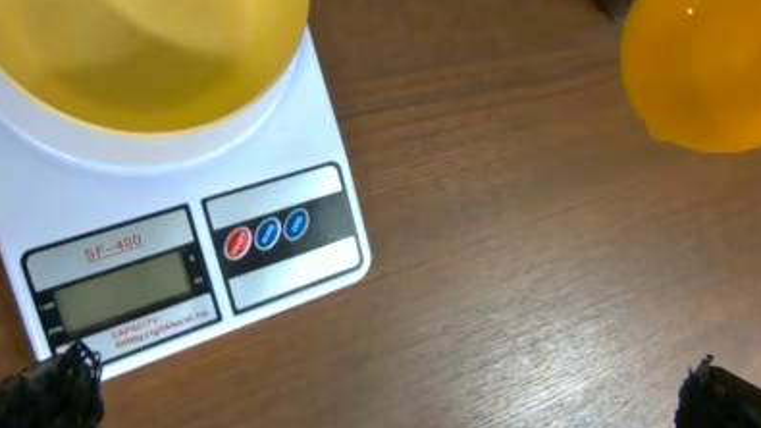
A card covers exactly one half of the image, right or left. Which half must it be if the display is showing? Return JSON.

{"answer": "right"}

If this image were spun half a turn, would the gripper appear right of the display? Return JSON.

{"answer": "no"}

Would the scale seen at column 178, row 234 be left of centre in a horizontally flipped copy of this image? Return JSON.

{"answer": "no"}

